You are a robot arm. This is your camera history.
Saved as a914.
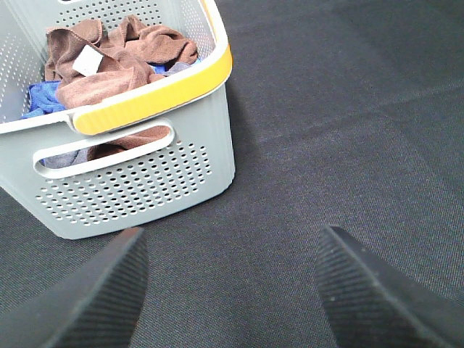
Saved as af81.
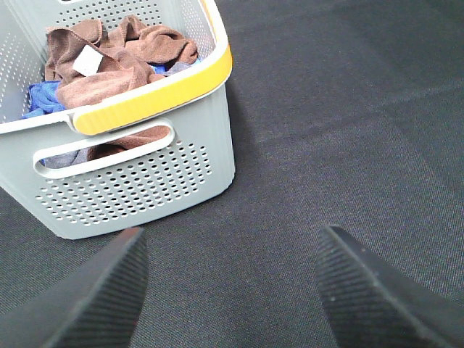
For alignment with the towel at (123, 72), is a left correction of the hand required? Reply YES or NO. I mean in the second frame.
YES
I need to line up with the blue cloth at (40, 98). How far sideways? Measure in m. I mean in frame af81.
I'd say 0.245 m left.
